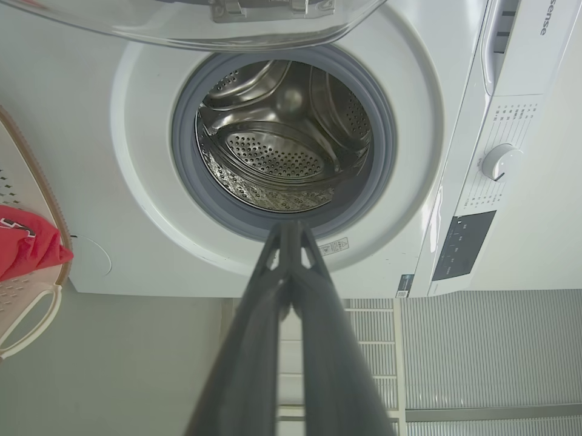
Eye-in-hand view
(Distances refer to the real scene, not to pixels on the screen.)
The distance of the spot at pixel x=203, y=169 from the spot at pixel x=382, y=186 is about 30.2 cm.
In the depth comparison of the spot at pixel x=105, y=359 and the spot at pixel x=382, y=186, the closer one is the spot at pixel x=382, y=186.
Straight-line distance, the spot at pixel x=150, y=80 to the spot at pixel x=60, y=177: 23.2 cm.
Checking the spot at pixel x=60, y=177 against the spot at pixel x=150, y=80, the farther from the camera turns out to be the spot at pixel x=60, y=177.
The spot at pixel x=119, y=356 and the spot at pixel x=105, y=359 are 6.2 cm apart.
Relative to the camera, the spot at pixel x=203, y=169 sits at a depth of 51.0 cm.
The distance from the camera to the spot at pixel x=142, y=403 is 95.8 cm.
